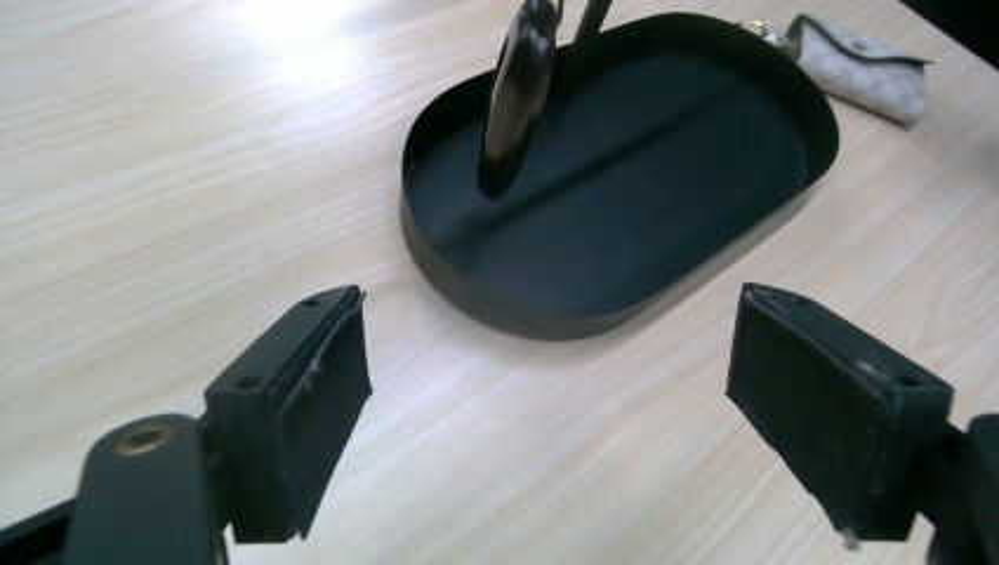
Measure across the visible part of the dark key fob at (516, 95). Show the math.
Real size ≈ 2.2 cm
Edges: (491, 89), (546, 103)
Size in the image = sqrt((546 - 491)^2 + (103 - 89)^2) = 57 px
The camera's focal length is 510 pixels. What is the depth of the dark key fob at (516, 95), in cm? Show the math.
Depth = focal length * real size / size in the image = 510 * 2.2 / 57 = 19.7 cm
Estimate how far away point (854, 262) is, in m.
0.308
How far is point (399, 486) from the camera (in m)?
0.203
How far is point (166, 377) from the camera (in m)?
0.206
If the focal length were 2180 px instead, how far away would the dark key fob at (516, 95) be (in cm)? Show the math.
Depth = focal length * real size / size in the image = 2180 * 2.2 / 57 = 84.1 cm
